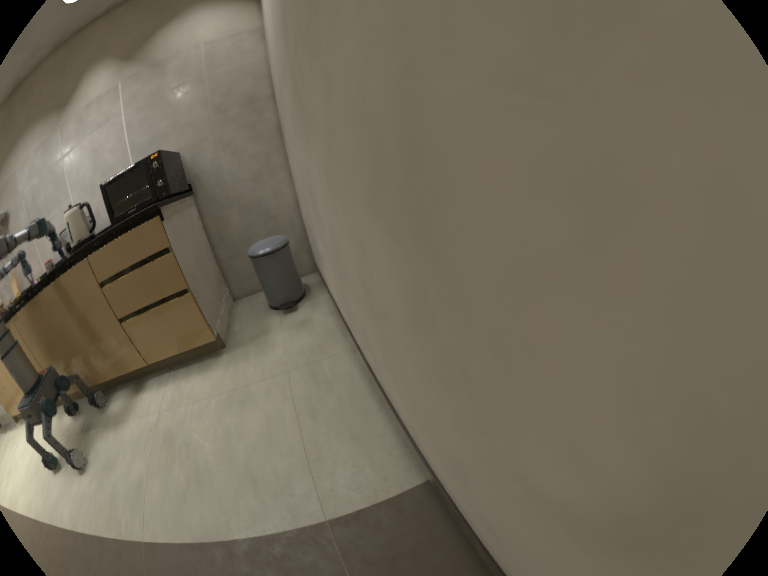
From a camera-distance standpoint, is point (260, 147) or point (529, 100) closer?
point (529, 100)

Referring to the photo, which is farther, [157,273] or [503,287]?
[157,273]

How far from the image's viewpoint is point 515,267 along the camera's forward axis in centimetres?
13.8

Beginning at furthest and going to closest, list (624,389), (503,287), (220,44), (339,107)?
(220,44) > (339,107) > (503,287) > (624,389)

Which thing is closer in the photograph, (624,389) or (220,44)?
(624,389)

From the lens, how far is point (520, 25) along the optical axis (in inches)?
2.52

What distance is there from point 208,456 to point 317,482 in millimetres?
438

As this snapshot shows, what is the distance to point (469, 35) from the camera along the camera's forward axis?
9.0 cm

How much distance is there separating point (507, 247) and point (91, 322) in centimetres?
168.4

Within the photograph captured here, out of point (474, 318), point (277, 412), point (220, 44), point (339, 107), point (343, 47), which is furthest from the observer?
point (220, 44)

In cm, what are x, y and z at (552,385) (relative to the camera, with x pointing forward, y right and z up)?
(13.1, 10.1, -5.8)

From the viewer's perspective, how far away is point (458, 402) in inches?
10.82

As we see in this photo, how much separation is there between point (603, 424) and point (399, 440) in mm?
721

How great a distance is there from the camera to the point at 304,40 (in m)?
0.34

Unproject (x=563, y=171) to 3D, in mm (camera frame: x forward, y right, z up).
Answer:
(87, 75, 49)

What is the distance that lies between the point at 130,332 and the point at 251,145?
1.24 meters

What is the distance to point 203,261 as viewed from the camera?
49.37 inches

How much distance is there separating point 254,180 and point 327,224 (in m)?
1.03

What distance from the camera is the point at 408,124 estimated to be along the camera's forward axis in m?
0.18

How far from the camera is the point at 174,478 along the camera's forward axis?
56.7cm

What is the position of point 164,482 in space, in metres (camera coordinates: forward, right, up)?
(0.543, -0.792, -0.701)

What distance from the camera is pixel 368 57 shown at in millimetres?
187

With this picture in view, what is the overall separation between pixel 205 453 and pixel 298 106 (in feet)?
3.85
